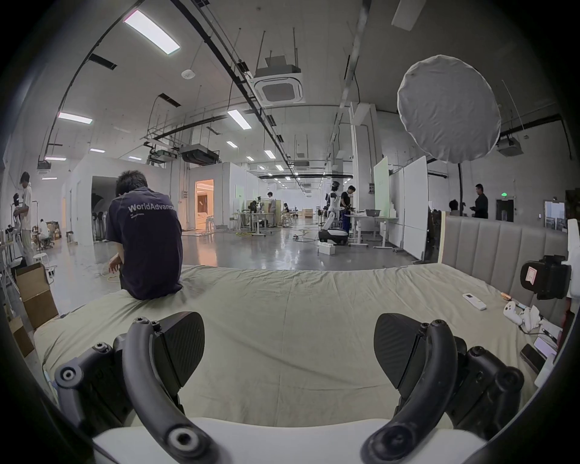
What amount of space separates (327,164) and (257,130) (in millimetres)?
3391

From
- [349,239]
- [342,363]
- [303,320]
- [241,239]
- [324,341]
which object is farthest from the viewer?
[241,239]

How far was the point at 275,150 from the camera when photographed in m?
7.28

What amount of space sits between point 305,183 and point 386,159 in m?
4.02

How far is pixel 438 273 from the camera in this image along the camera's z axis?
2.535ft

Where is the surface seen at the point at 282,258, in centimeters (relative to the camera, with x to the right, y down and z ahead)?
(-13.6, 48.3, 316.5)

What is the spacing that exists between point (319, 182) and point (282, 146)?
2421mm

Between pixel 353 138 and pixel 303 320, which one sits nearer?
pixel 303 320

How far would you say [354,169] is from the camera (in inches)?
224.52

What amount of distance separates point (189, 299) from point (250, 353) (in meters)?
0.41

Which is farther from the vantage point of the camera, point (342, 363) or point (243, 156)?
point (243, 156)

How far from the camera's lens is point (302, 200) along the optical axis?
23.682 ft

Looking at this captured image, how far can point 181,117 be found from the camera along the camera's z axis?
4.83 meters

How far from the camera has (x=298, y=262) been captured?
287.2cm

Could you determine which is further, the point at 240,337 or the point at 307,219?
the point at 307,219

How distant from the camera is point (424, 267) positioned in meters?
0.91

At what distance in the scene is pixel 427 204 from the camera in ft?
7.04

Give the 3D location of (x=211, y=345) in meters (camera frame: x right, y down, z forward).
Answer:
(-0.219, 0.313, 0.381)

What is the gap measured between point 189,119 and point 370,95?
6.65m

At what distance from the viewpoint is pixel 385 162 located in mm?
3576

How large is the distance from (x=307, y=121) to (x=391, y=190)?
15.091 ft

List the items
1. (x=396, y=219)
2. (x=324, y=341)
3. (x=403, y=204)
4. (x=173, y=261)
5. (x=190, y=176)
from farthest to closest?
(x=190, y=176), (x=396, y=219), (x=403, y=204), (x=173, y=261), (x=324, y=341)

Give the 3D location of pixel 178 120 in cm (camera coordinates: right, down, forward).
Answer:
(-440.7, -442.2, 486.2)
